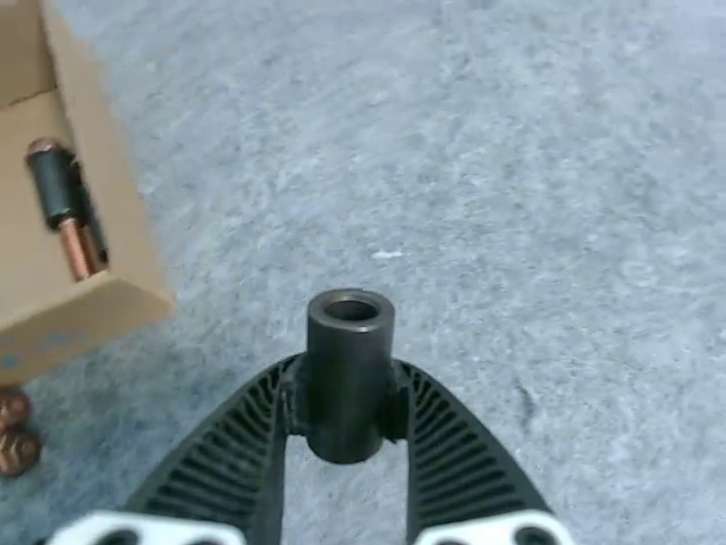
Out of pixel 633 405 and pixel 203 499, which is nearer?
pixel 203 499

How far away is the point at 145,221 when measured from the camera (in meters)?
0.242

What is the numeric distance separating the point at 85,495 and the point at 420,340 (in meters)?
0.154

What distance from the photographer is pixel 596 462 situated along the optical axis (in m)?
0.197

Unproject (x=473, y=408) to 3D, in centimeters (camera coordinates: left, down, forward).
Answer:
(-4.0, 5.5, 20.8)

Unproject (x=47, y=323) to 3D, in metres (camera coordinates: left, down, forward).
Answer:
(0.124, 0.019, 0.193)

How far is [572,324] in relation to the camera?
21.3 cm

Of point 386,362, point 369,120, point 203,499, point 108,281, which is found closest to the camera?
point 203,499

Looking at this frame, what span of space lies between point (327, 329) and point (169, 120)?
0.672 ft

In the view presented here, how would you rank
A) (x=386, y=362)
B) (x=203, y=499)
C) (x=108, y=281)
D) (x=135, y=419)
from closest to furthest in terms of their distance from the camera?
(x=203, y=499) → (x=386, y=362) → (x=108, y=281) → (x=135, y=419)

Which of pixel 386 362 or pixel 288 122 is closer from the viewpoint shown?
pixel 386 362

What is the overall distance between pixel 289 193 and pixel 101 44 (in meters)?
0.145

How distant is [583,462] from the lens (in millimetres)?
198

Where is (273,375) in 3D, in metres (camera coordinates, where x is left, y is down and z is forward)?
(0.023, 0.023, 0.116)

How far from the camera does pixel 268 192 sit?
0.246 meters

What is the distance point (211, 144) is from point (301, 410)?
183 millimetres

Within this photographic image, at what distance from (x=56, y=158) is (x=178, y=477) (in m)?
0.218

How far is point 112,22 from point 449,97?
194mm

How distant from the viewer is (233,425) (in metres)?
0.096

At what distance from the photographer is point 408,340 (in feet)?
0.717

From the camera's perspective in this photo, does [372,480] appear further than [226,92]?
No

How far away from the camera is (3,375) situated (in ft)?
0.706

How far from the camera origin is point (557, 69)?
247 millimetres
